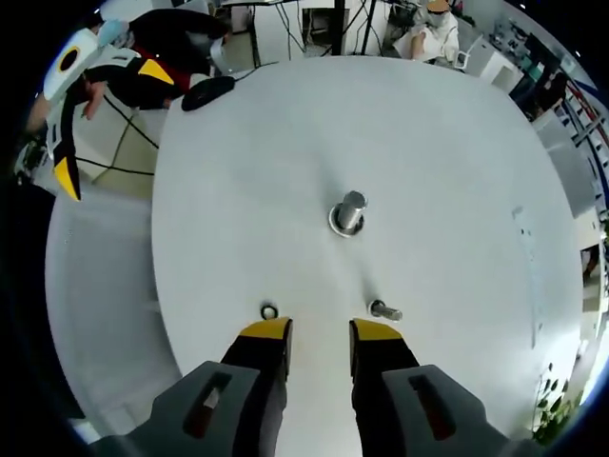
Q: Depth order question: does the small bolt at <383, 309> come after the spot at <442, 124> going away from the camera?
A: nope
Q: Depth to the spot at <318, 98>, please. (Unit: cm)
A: 27.5 centimeters or so.
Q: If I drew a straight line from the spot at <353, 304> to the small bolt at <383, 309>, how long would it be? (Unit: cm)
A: About 3.7 centimeters apart.
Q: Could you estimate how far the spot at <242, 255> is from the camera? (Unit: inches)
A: The spot at <242, 255> sits about 8.3 inches away.
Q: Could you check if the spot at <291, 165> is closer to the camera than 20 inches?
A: yep
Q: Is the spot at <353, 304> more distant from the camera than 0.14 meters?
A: yep
